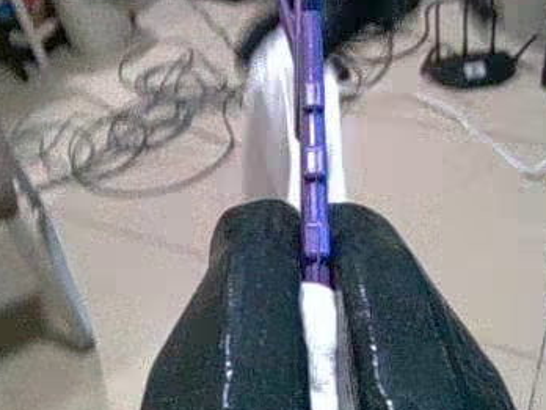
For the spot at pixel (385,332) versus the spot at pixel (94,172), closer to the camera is the spot at pixel (385,332).
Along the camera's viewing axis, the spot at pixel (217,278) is eight centimetres out.
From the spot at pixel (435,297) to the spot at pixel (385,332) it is one centimetre.
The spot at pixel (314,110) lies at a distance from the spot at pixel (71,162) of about one hundred forty-eight centimetres.
